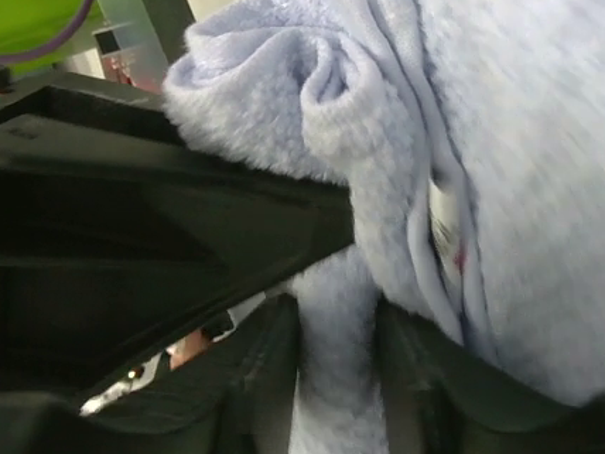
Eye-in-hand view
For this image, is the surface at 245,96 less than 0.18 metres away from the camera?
yep

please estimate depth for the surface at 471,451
roughly 0.044 metres

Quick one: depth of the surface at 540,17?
roughly 0.077 metres

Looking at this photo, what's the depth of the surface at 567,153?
roughly 0.081 metres

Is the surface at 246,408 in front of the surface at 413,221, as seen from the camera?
yep

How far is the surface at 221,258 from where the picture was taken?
roughly 0.130 metres

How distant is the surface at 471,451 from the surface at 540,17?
roughly 0.061 metres

